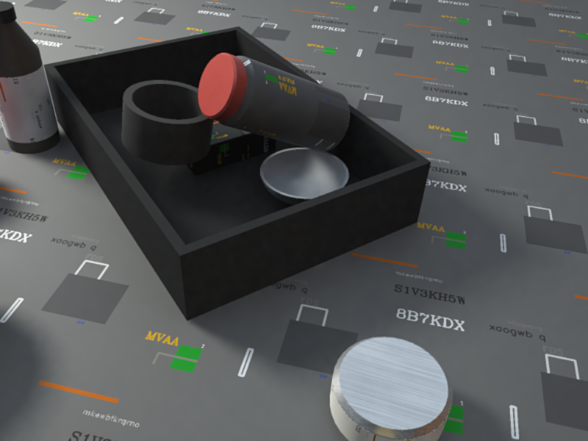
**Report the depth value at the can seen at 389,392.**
40.9 centimetres

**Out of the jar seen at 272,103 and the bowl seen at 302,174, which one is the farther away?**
The bowl

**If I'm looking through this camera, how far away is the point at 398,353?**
43.5 centimetres

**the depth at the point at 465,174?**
68.2 centimetres

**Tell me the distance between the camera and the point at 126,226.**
58.5 centimetres

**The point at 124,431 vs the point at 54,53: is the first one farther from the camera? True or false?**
False

